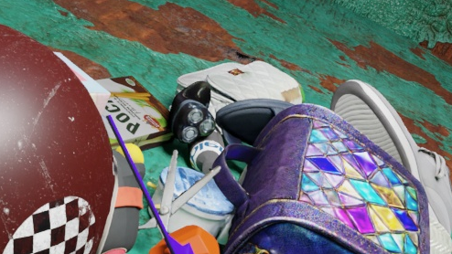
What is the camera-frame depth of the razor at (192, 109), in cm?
107.7
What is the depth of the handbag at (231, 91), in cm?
121.9
